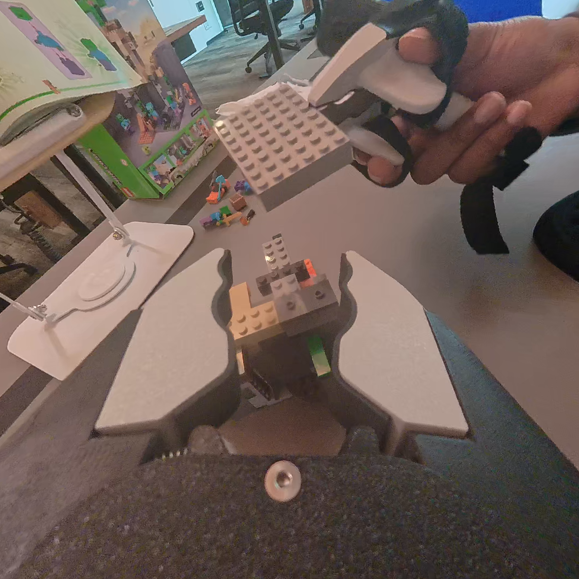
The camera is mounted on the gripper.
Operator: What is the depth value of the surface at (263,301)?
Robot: Its depth is about 0.275 m.
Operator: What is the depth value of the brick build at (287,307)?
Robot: Its depth is about 0.161 m.
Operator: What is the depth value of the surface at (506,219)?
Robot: Its depth is about 0.271 m.
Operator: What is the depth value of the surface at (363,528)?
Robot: Its depth is about 0.046 m.
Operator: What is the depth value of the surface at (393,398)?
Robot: Its depth is about 0.068 m.
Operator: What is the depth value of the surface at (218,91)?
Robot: Its depth is about 3.227 m.
